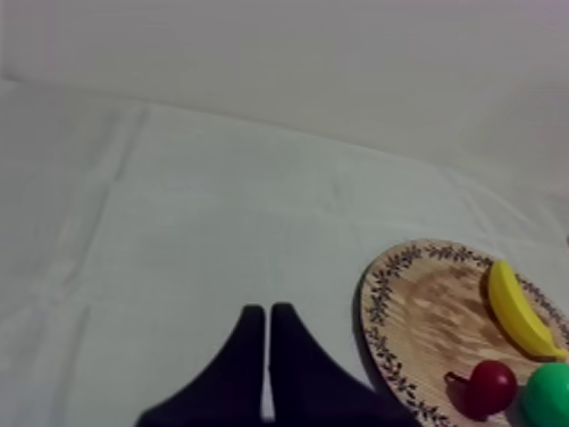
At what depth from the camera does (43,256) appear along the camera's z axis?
344 millimetres

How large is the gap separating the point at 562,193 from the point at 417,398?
29.83 inches

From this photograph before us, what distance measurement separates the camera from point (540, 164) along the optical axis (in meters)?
0.80

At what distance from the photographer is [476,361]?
1.286 ft

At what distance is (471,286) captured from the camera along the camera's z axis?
0.48 metres

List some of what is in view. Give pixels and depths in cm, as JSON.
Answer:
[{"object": "green pear", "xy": [554, 394], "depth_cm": 31.5}, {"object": "small red fruit", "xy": [491, 386], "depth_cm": 32.0}, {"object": "yellow banana", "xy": [518, 310], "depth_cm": 42.6}, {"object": "round wooden board", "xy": [423, 311], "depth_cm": 42.0}]

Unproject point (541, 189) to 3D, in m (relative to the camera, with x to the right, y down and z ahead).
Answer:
(0.553, -0.053, 0.827)

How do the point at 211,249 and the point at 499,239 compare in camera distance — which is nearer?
the point at 211,249

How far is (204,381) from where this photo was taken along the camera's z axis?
7.7cm

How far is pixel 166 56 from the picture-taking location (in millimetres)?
610

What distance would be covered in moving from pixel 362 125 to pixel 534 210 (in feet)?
1.23

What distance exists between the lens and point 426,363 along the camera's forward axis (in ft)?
1.21

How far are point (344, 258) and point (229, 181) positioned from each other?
0.550ft

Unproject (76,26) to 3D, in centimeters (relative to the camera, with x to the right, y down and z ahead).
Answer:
(-30.8, -28.3, 56.3)

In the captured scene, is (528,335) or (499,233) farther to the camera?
(499,233)

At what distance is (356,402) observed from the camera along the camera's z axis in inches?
2.76

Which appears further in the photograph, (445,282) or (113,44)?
(113,44)

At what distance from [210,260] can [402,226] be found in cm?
26.7
